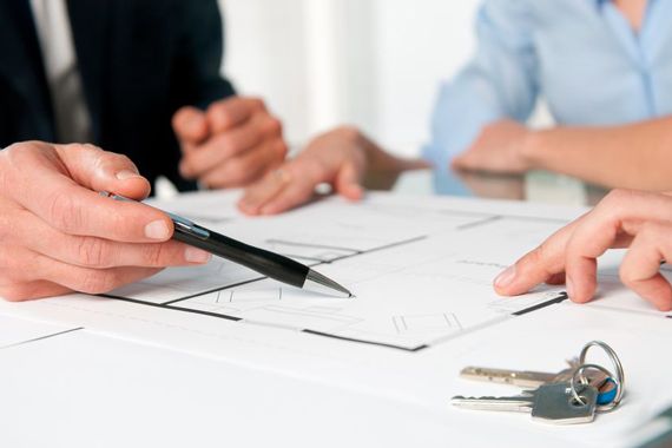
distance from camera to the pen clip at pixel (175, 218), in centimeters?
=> 68.3 cm
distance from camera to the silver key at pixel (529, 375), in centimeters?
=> 55.1 cm
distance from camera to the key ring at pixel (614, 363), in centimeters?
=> 53.5 cm
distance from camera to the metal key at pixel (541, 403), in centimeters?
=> 52.4 cm
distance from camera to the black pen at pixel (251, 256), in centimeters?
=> 68.8 cm
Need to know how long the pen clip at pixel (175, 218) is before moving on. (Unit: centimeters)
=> 5.6 cm
